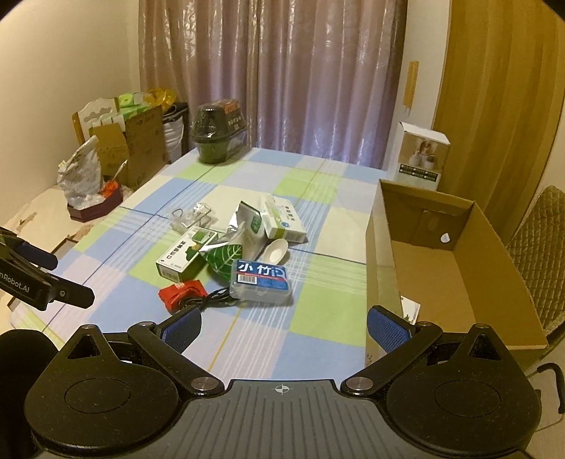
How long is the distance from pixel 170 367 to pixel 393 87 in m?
1.634

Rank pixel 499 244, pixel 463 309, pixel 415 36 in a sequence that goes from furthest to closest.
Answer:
pixel 415 36 > pixel 463 309 > pixel 499 244

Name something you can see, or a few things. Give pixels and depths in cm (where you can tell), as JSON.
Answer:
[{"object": "black cable", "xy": [211, 296]}, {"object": "red sachet", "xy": [182, 293], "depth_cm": 36.0}, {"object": "open cardboard box", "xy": [455, 268], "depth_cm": 45.1}, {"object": "white carton", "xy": [282, 217], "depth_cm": 49.2}, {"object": "quilted chair", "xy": [536, 254]}, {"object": "clear blue-labelled case", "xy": [261, 280]}]

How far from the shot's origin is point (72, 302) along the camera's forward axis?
16.6 cm

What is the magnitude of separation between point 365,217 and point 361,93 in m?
1.140

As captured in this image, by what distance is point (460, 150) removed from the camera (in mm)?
656

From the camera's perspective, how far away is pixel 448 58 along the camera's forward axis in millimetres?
498

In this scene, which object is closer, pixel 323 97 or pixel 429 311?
pixel 429 311

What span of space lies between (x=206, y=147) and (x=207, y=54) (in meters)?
1.186

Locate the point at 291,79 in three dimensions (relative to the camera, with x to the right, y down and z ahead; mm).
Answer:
(59, -987, 1370)

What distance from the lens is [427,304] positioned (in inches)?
15.17

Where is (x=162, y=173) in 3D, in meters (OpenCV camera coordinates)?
(-0.344, -0.207, 0.697)

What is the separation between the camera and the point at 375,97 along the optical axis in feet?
4.257

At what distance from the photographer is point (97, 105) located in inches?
44.93

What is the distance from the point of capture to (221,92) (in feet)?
4.813

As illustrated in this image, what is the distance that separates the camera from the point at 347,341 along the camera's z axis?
337 millimetres

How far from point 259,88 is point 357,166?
1.017m

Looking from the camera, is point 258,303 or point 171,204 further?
point 171,204
